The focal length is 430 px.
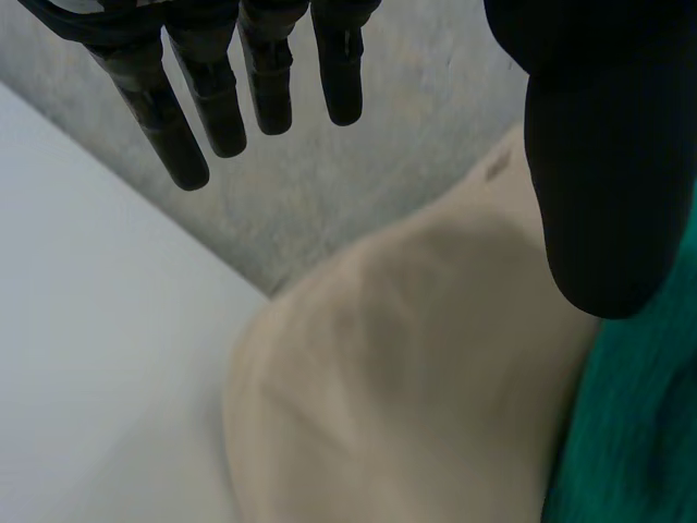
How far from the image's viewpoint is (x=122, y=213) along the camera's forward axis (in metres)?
0.402

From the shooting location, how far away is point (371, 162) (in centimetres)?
46.0

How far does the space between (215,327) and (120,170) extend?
21.5cm

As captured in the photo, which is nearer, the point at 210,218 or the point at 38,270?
the point at 38,270

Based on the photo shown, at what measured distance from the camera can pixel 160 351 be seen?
0.317 meters

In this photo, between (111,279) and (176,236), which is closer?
(111,279)

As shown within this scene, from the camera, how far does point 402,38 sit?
435 mm

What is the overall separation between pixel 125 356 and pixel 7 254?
110 mm

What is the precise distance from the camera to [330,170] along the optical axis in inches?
18.09

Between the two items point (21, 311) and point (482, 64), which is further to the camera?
point (482, 64)

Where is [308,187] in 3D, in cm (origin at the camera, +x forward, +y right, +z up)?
(46.2, -4.4, 8.3)

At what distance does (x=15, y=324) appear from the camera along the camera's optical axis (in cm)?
26.7

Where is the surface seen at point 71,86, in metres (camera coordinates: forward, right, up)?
(0.431, -0.283, 0.182)

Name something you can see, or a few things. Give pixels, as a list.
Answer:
- teal cloth (632, 435)
- beige garment (402, 372)

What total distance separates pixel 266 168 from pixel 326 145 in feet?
0.224

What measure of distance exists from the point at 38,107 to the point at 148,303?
265mm

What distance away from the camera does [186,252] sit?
0.426 meters

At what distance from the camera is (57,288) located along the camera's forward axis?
302 mm
